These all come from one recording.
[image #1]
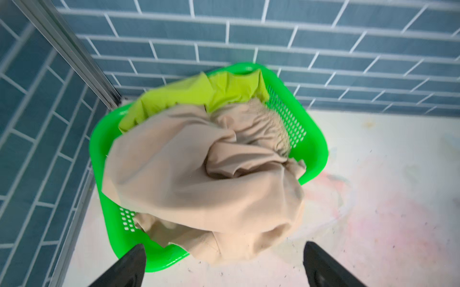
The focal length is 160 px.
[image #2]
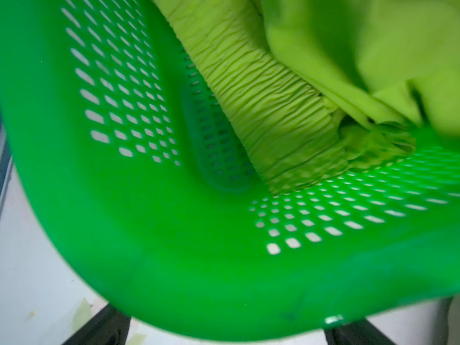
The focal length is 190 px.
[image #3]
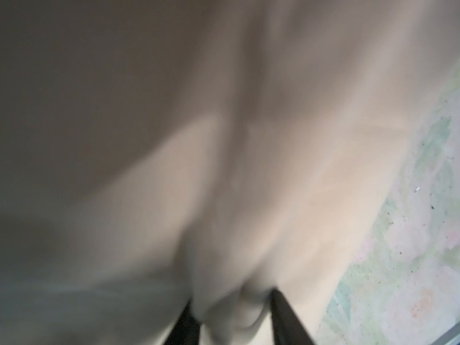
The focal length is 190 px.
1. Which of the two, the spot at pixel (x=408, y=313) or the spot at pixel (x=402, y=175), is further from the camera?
The spot at pixel (x=408, y=313)
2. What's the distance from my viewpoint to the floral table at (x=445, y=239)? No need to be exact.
Approx. 0.16 metres
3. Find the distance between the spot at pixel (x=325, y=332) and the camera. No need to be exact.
Approx. 0.16 metres
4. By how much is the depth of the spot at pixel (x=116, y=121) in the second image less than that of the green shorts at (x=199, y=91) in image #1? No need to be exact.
0.23 metres
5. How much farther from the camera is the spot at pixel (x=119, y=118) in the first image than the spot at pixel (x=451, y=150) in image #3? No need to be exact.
0.15 metres
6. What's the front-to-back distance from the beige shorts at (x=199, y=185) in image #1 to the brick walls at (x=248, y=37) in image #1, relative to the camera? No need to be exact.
Approx. 0.08 metres
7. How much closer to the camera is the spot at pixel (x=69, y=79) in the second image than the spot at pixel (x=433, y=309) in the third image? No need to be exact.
0.10 metres
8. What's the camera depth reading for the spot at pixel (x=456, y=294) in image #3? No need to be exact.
Approx. 0.17 metres
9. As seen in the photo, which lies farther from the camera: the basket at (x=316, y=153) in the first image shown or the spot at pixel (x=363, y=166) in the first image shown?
The spot at pixel (x=363, y=166) in the first image shown
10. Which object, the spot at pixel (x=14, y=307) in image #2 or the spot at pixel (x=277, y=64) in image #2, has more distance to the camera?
The spot at pixel (x=14, y=307) in image #2
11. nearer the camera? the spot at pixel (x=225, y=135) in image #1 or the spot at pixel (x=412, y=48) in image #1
The spot at pixel (x=225, y=135) in image #1
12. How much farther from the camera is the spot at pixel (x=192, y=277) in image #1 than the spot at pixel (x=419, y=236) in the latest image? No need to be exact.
0.13 metres
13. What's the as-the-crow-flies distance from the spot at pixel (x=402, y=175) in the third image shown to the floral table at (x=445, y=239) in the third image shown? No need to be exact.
Approx. 0.08 metres
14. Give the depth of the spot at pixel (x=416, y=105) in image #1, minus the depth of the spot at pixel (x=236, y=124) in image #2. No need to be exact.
0.34 metres
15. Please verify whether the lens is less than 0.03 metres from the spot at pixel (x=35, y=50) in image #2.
No
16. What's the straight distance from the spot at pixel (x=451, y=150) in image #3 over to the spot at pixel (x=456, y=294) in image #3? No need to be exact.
Approx. 0.14 metres
